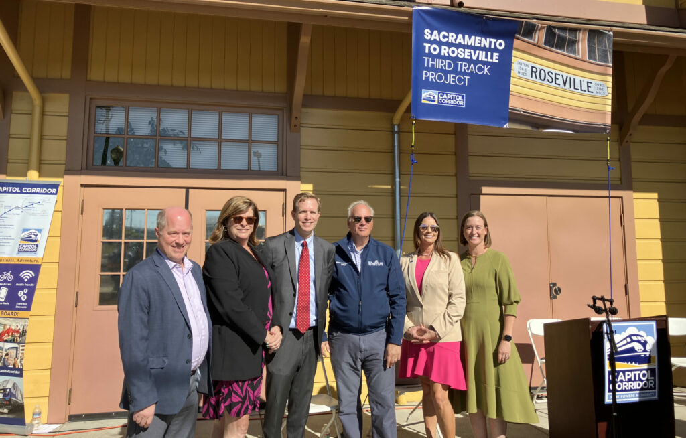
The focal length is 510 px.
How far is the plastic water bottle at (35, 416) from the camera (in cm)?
414.5
